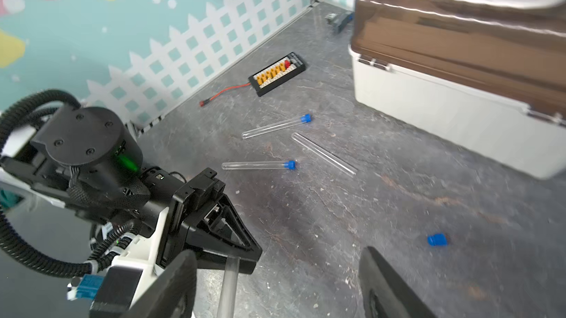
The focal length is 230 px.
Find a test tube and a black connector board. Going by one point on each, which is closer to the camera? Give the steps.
Test tube: pixel (304, 119), depth: about 51.6 cm
Black connector board: pixel (288, 67), depth: about 61.4 cm
Depths: 51.6 < 61.4
Closer to the camera: test tube
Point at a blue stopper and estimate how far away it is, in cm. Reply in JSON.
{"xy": [436, 240], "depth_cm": 33.0}
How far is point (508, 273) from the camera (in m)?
0.30
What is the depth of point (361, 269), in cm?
9.7
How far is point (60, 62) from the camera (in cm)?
53.4
